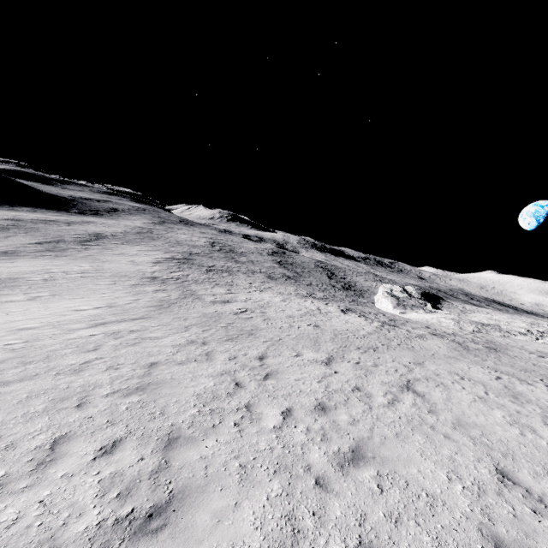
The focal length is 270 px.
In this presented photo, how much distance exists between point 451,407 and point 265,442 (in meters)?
6.60

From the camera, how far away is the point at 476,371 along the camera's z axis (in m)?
13.2

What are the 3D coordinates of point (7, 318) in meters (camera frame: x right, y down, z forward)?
(-14.21, 2.35, 14.59)

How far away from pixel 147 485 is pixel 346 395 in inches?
242

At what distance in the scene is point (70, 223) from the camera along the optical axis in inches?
2616

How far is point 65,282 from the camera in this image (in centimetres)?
2641

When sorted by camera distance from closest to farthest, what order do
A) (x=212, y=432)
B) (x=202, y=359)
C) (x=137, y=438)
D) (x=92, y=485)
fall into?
(x=92, y=485) < (x=137, y=438) < (x=212, y=432) < (x=202, y=359)

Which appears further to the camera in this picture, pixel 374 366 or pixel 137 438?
pixel 374 366

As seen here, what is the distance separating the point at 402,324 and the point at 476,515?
2380 cm

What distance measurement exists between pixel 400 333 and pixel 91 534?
21.3m

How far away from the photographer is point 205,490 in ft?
15.4

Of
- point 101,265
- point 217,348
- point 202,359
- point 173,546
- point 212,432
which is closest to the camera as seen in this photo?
point 173,546

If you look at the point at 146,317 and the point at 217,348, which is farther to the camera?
the point at 146,317

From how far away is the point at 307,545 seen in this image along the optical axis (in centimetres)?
395

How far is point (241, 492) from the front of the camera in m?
4.71

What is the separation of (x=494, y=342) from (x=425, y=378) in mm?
17581

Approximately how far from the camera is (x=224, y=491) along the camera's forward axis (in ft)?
15.4

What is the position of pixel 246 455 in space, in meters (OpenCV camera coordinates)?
(-0.57, 3.72, 5.60)

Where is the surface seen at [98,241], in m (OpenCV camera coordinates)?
(-34.52, -6.30, 53.75)

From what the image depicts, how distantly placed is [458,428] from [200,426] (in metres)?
6.95

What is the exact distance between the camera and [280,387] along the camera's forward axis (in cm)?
884

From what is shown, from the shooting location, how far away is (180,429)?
6.20m

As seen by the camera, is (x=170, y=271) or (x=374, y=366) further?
(x=170, y=271)
